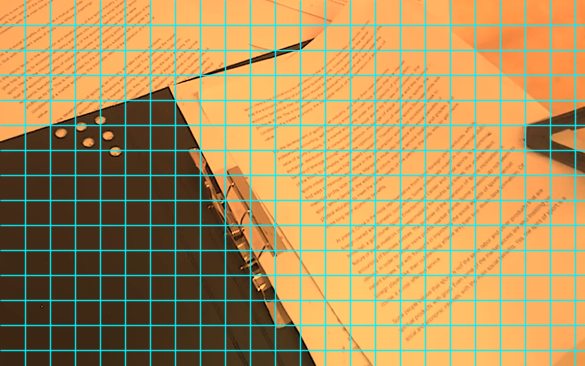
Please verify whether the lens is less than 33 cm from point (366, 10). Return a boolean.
False
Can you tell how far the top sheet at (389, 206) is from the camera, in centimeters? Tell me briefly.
I'd say 40.1 cm.
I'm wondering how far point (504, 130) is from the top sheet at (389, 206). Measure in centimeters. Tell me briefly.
Somewhere around 10.3 cm.
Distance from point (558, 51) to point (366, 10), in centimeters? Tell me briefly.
~24.7 cm
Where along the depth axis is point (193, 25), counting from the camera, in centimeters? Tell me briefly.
Its depth is about 45.5 cm.
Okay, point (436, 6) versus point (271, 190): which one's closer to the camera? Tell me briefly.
point (271, 190)
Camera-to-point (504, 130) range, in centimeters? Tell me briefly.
38.9 cm.
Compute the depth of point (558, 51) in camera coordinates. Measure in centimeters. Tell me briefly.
Roughly 57.1 cm from the viewpoint.
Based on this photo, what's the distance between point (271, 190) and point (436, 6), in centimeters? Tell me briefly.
That's roughly 31.5 cm.
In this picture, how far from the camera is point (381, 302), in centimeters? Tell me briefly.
36.4 cm from the camera.
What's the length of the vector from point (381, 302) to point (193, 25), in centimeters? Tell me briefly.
Estimated: 28.0 cm.
